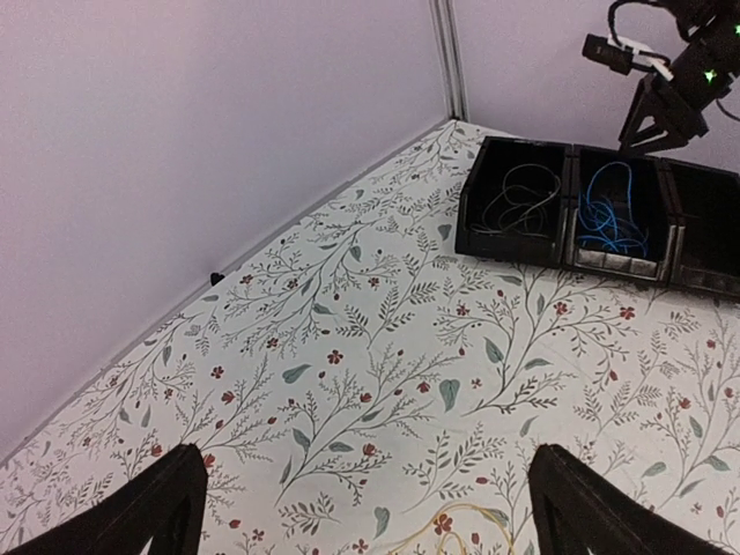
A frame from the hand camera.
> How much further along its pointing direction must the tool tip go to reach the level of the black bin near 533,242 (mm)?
304 mm along the approach axis.
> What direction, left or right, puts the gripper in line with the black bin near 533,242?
Right, I think.
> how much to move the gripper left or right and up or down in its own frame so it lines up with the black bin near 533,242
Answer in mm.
It's 175 mm right and 52 mm down.
